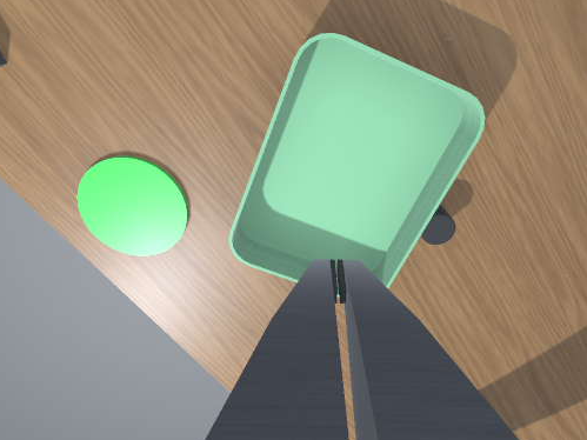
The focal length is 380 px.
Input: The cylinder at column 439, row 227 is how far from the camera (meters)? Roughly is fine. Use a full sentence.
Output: The cylinder at column 439, row 227 has a depth from the camera of 0.28 meters.
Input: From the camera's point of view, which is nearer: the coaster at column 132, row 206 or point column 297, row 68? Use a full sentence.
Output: Of the coaster at column 132, row 206 and point column 297, row 68, the shallower in depth is point column 297, row 68.
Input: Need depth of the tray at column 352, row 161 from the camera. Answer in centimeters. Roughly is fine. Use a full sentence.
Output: The distance between the lens and the tray at column 352, row 161 is 28 centimeters.
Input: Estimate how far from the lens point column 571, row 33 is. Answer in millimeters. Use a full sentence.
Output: The range from the camera to point column 571, row 33 is 234 millimeters.
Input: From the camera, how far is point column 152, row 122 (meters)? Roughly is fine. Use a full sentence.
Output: In this image, the depth of point column 152, row 122 is roughly 0.28 meters.
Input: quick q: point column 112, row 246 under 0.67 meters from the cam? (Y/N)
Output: Y
